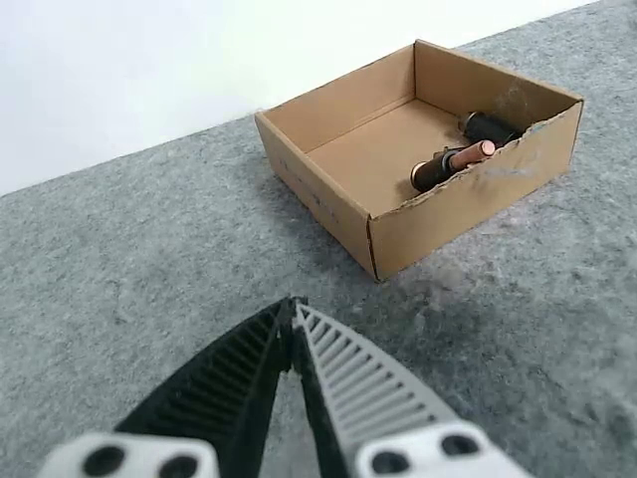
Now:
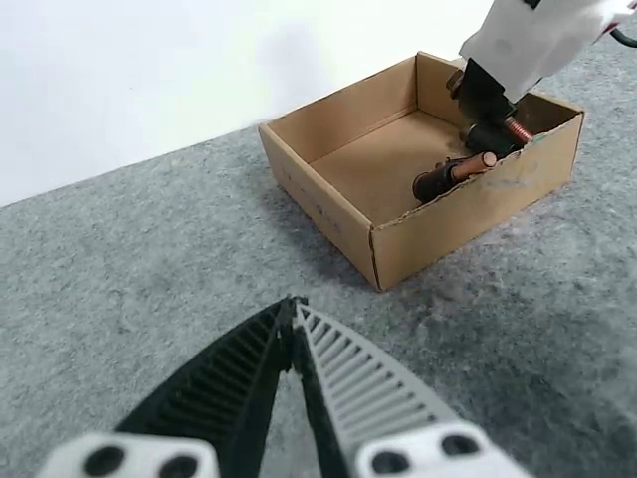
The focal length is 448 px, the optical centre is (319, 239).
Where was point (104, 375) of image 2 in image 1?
[100, 366]
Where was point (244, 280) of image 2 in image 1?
[241, 270]
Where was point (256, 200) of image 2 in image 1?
[253, 190]
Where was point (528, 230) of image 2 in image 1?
[526, 220]
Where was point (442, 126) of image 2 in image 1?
[440, 116]
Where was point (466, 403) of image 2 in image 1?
[463, 393]
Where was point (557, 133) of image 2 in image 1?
[556, 122]
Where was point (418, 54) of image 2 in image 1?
[416, 42]
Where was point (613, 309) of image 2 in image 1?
[611, 298]
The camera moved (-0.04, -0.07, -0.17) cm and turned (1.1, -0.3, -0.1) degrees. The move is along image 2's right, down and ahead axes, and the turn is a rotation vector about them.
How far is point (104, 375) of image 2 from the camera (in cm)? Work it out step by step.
Match in image 1: (100, 366)
Lens distortion: small
With the camera's turn undone = (100, 366) rotated by (-1.1, 0.3, 0.1) degrees = (101, 375)
Disparity in x = 101 - 104 = -3 px, too small to triangulate
Depth ≈ 25.6 cm
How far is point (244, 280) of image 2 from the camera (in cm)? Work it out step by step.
Match in image 1: (241, 270)
Lens distortion: small
With the camera's turn undone = (241, 270) rotated by (-1.1, 0.3, 0.1) degrees = (243, 278)
Disparity in y = 278 - 280 = -2 px, too small to triangulate
Depth ≈ 28.9 cm
